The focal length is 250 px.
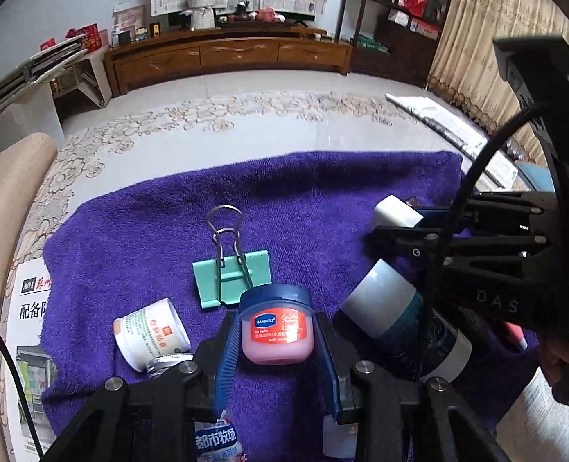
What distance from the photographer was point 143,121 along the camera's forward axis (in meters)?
0.270

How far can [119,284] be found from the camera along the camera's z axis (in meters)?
0.125

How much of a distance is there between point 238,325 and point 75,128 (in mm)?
1781

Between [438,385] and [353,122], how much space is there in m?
0.311

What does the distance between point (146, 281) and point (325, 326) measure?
106mm

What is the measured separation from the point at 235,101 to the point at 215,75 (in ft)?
5.161

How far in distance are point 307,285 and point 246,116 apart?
225 mm

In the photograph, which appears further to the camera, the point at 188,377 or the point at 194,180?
the point at 194,180

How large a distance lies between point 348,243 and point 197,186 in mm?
107

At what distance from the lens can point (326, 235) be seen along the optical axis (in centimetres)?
17.2

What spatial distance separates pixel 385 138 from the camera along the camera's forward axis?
28.8cm

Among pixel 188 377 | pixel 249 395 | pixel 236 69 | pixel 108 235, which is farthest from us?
pixel 236 69

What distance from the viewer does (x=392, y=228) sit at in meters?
0.146

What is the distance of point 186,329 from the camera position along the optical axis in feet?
0.399

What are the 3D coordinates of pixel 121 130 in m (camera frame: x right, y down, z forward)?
(-0.207, -0.137, 0.257)

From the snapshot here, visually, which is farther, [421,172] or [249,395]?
[421,172]

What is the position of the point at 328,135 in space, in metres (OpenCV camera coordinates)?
(0.051, -0.110, 0.270)

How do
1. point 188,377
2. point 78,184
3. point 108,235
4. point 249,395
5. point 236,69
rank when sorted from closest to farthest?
point 188,377
point 249,395
point 108,235
point 78,184
point 236,69

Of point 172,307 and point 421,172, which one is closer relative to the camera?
point 172,307

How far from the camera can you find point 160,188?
145mm

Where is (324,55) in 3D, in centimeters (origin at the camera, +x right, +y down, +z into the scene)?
(31.9, -139.4, 161.4)

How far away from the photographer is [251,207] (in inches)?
6.88

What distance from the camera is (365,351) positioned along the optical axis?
124 mm
